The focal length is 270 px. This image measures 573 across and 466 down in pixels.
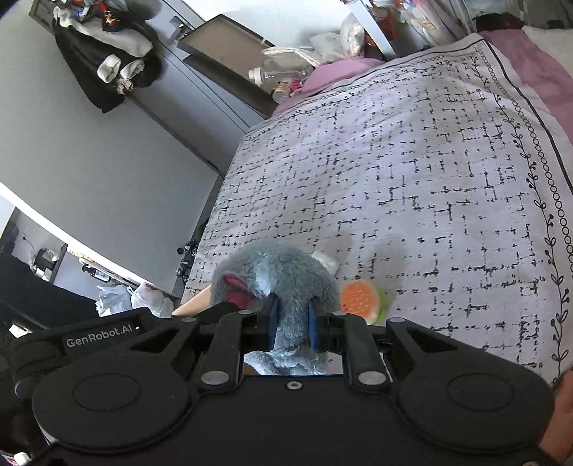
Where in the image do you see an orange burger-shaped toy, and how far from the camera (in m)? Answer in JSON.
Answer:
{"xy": [360, 298], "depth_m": 0.272}

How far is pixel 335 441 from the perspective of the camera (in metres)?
0.04

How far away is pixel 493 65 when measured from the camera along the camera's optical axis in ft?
1.07

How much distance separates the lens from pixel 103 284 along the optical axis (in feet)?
4.66

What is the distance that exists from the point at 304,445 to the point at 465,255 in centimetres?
28.0

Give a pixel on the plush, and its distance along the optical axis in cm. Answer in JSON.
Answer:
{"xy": [276, 269], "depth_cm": 14.1}

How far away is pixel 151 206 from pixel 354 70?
1301 mm

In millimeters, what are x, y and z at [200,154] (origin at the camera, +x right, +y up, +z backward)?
(-645, 563, -1707)

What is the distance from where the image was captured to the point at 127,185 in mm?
1287

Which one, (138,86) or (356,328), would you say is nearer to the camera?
(356,328)

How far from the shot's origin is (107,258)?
1.15 m

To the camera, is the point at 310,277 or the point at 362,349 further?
the point at 310,277

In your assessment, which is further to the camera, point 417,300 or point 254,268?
point 417,300

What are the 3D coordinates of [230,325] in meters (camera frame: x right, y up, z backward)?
(-0.021, -0.030, -0.085)

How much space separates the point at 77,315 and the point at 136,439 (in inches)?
78.92

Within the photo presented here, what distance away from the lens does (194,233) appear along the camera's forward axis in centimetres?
161.4

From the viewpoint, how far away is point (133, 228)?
129.6cm

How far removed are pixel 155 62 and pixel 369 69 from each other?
43.82 inches

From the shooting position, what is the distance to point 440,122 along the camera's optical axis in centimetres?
34.8
